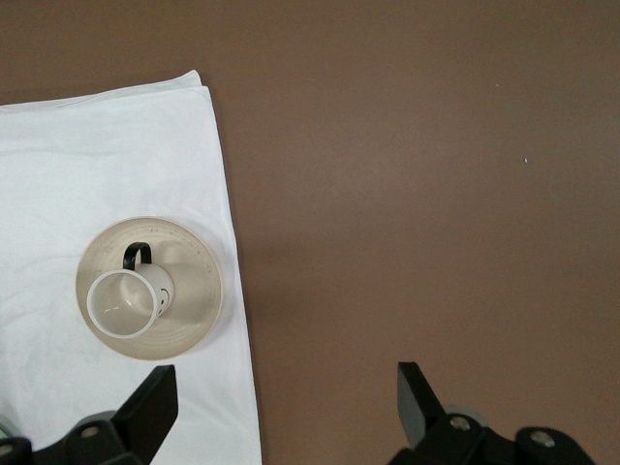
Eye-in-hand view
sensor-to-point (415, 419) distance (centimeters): 12.4
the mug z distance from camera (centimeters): 59.5
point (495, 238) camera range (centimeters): 60.1
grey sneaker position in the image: Grey sneaker not visible
